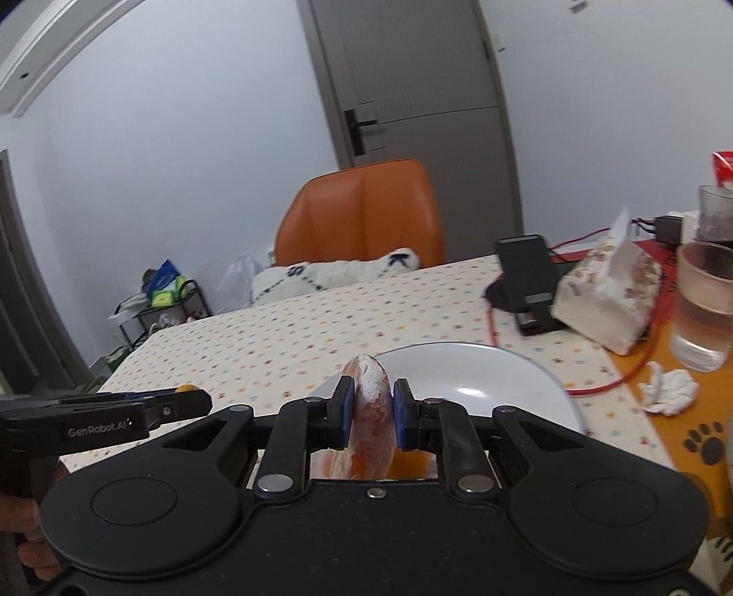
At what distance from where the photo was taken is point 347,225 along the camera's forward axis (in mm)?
858

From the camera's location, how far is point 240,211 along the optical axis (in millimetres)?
1680

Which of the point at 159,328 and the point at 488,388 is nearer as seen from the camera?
the point at 488,388

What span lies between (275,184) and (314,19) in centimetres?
89.8

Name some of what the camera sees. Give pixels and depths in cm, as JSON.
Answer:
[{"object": "white tissue pack", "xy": [604, 298], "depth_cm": 25.4}]

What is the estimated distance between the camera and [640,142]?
0.609m

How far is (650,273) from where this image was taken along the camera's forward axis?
0.292m

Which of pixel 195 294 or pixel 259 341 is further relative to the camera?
pixel 195 294

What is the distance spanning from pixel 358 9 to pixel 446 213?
3.827ft

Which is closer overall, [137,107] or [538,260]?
[538,260]

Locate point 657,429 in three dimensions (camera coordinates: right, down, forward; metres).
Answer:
(0.209, 0.094, 0.178)

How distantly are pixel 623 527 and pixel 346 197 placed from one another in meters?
0.873

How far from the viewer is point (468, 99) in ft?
4.628

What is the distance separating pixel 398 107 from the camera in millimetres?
1442

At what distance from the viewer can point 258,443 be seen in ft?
0.283

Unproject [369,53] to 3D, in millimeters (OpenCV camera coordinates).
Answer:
(-39, -1190, 1316)

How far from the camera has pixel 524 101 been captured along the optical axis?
3.925 ft

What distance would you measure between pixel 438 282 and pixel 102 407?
436 millimetres
